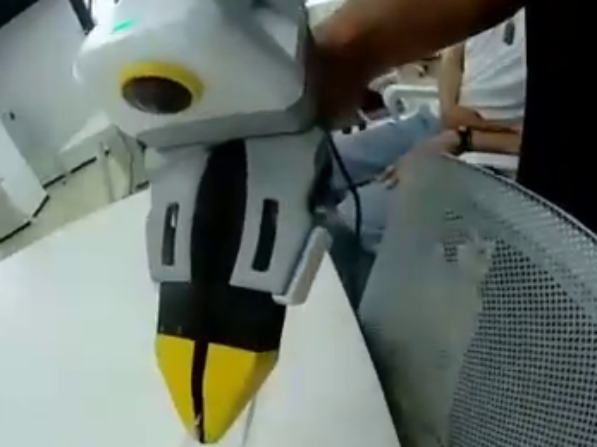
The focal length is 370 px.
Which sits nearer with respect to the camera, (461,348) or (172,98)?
(172,98)

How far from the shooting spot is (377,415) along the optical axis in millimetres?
256

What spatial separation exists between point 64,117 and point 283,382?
4949mm

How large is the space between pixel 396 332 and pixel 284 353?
10.8 cm

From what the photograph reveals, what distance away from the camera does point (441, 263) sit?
10.04 inches

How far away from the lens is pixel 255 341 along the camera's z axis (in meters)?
0.132

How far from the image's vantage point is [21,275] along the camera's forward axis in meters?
0.639

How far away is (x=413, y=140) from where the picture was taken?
957mm

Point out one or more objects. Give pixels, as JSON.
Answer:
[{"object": "mesh chair", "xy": [563, 391]}]

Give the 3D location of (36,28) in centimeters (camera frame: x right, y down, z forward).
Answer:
(-304.1, -269.9, 324.9)

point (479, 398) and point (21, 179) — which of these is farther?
point (21, 179)

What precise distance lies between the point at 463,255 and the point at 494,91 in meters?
0.734

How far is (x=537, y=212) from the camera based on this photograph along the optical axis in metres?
0.176

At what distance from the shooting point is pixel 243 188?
6.18 inches

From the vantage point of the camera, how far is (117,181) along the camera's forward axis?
3017 millimetres

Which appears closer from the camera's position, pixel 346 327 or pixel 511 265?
pixel 511 265

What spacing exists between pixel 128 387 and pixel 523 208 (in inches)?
15.46

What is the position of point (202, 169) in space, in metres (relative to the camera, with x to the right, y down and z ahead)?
(-0.039, -0.023, 0.147)
